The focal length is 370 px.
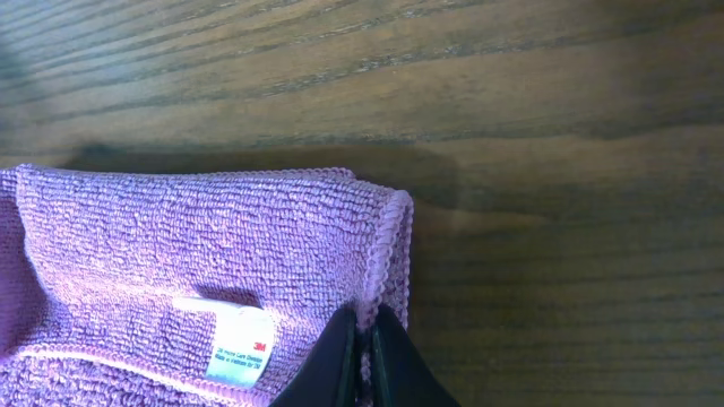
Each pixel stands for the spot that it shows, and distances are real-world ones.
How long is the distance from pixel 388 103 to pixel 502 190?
4.2 centimetres

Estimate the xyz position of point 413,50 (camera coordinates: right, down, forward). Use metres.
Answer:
(0.017, -0.046, 0.110)

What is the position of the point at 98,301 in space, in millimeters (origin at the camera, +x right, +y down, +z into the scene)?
(-95, 36, 132)

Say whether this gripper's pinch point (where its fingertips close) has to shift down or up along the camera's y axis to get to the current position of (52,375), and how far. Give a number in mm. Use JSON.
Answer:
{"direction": "down", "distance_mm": 30}

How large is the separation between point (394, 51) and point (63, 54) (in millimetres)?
156

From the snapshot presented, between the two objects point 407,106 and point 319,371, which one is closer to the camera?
point 319,371

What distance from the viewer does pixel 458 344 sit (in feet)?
0.322

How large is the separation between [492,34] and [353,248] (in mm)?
72

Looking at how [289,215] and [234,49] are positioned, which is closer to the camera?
[289,215]

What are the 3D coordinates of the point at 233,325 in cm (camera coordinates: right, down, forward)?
(-3.9, 3.8, 11.3)

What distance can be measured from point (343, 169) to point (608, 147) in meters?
0.070

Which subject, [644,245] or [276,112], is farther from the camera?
[276,112]

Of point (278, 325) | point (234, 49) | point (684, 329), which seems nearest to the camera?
point (684, 329)

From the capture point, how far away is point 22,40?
0.580 feet

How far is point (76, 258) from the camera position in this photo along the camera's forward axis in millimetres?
124

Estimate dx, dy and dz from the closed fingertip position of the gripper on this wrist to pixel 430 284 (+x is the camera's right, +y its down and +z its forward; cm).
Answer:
(2.0, -1.2, 0.7)

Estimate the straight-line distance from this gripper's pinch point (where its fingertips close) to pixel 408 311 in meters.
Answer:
0.017

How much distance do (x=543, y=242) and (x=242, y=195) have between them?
0.082 m

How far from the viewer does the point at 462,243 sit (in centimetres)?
10.0

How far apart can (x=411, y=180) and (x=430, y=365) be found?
0.052 meters

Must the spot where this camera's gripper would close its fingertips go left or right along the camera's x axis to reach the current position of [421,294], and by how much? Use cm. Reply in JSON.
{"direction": "right", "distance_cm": 1.8}

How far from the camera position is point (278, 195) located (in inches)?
3.94

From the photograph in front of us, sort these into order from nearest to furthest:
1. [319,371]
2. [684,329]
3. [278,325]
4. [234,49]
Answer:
1. [319,371]
2. [684,329]
3. [278,325]
4. [234,49]

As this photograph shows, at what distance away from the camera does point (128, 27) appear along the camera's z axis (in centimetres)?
15.3

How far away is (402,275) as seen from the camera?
9.5 cm

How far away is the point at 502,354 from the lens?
95 mm

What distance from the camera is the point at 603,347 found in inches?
3.45
